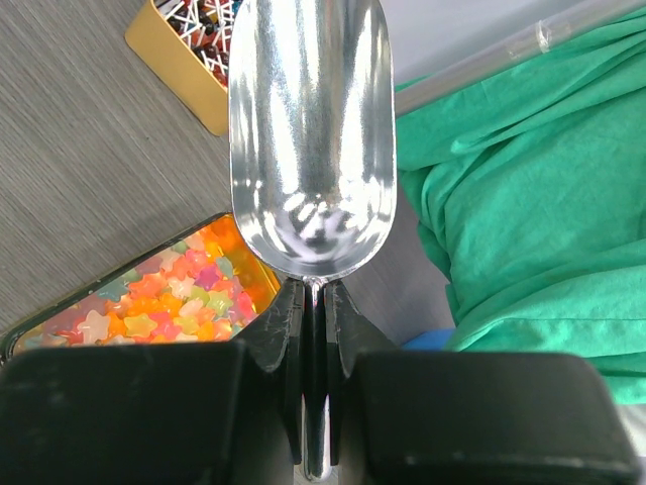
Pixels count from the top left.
Prompt: Using depth, how far is pixel [254, 333] from pixel [400, 153]?
(A) 168.0 centimeters (B) 81.0 centimeters (C) 39.0 centimeters
Response: C

Prompt: Which is more close to camera, pixel [138, 353] or pixel [400, 153]?
(A) pixel [400, 153] (B) pixel [138, 353]
Response: B

Prompt: Camera distance of pixel [237, 442]?
(A) 4.2 centimeters (B) 1.0 centimeters (C) 1.7 centimeters (D) 2.7 centimeters
Response: A

Prompt: what is distance between pixel [486, 230] and pixel [237, 442]
(A) 53.3 centimeters (B) 23.3 centimeters (C) 35.2 centimeters
Response: C

Prompt: camera distance: pixel [486, 230] less than pixel [254, 333]?
(A) No (B) Yes
Response: A

Prompt: Camera-to-pixel [157, 192] range?
(A) 64.6 centimeters (B) 31.7 centimeters
Response: B

